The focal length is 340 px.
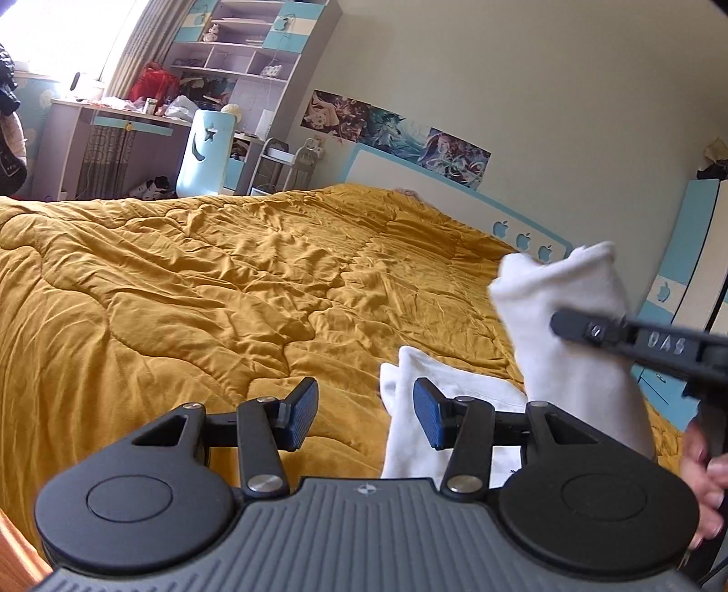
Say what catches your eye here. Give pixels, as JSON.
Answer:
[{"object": "rumpled mustard-yellow quilted cover", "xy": [191, 291]}]

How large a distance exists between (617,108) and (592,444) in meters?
2.728

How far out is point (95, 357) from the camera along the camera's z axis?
163 millimetres

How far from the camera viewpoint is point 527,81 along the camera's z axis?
67.08 inches

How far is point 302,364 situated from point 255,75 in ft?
7.388

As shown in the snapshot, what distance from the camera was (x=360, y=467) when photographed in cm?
19.7

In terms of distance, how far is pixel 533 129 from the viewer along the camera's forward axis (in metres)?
1.801

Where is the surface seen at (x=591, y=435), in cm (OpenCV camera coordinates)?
(6.1, 3.5, 7.1)

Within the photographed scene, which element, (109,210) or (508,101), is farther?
(508,101)

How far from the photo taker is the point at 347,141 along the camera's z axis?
2028mm

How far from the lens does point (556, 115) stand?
1.738 meters

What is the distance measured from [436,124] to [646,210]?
1662mm

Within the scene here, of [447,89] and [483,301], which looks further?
[447,89]

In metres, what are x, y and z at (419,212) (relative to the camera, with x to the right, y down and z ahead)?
(0.287, -0.486, 1.731)

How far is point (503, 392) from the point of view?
42.3 cm

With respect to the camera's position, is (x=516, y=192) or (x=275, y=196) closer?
(x=275, y=196)

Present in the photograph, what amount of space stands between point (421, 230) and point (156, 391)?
1599 mm

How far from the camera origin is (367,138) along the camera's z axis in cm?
200.6
